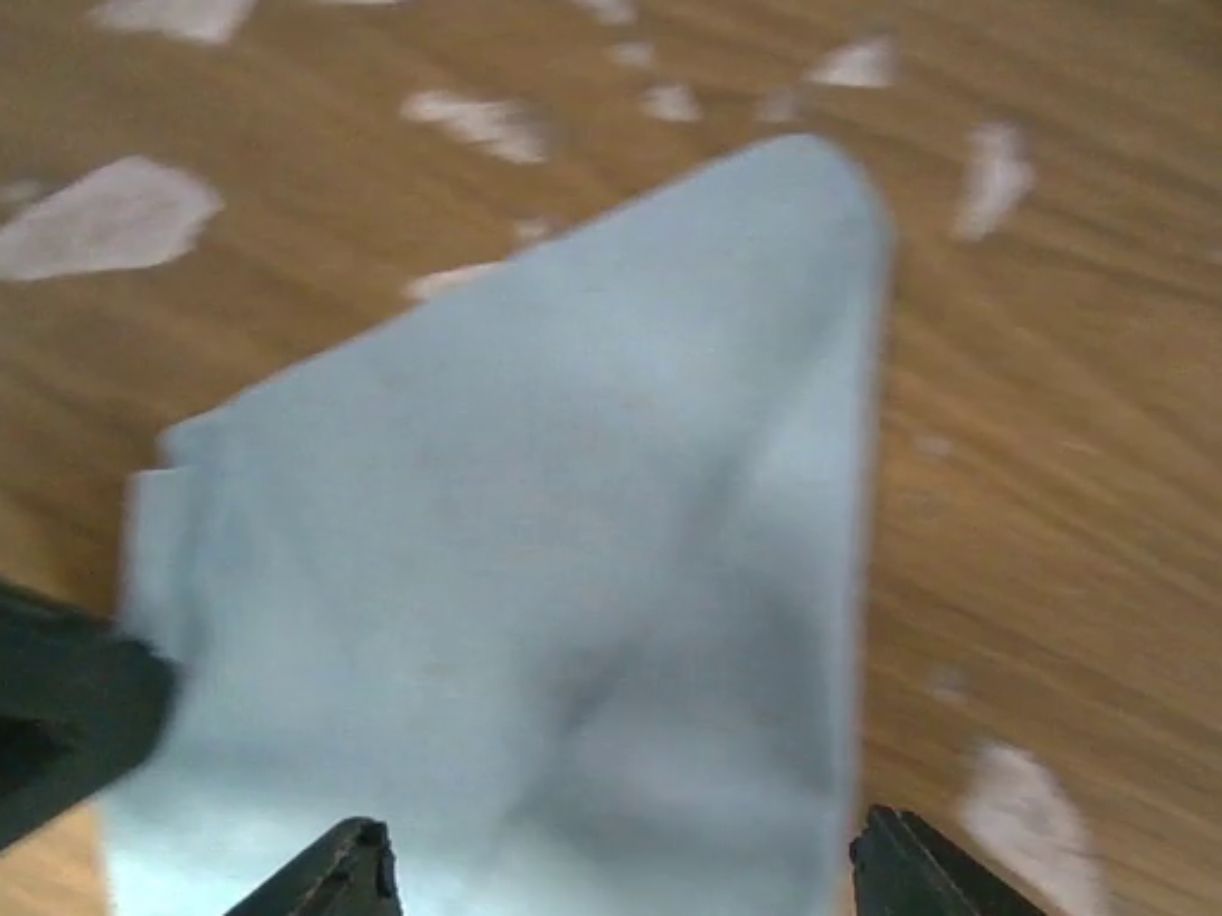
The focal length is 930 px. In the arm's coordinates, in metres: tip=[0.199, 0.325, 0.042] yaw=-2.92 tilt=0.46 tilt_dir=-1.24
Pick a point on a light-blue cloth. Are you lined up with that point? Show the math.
Light-blue cloth: pixel (501, 582)
Going straight down, the gripper lands at: (639, 789)
Error right in the picture ≈ -0.019 m
Error up in the picture ≈ 0.029 m
Picture right, in the arm's axes = (cos(yaw), sin(yaw)) = (cos(-2.92), sin(-2.92)) = (-0.976, -0.220)
Picture up, in the arm's axes = (-sin(yaw), cos(yaw)) = (0.220, -0.976)
Move = error right * picture right + error up * picture up = -0.019 * (-0.976, -0.220) + 0.029 * (0.220, -0.976) = (0.025, -0.024) m
Target = tip + move = (0.199, 0.325) + (0.025, -0.024) = (0.224, 0.301) m
Distance to move = sqrt(0.025^2 + (-0.024)^2) = 0.035 m
Lined up (within 0.02 m)? 0.035 >= 0.02, so no
